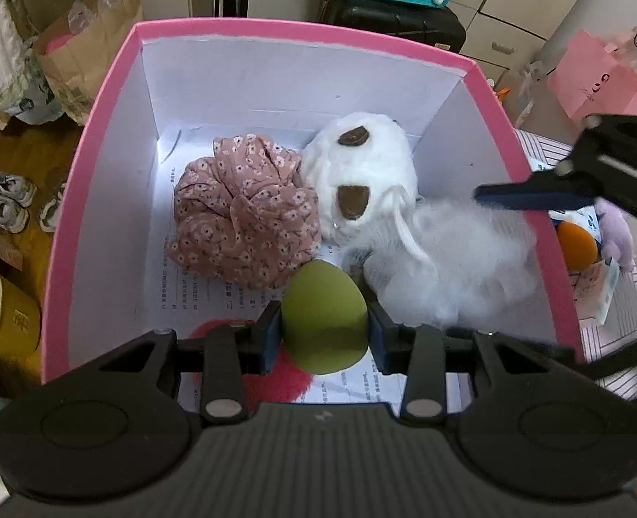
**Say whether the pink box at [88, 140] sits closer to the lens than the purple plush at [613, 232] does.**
Yes

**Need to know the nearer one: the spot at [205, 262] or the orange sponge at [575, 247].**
The spot at [205, 262]

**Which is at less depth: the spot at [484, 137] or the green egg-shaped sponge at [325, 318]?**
The green egg-shaped sponge at [325, 318]

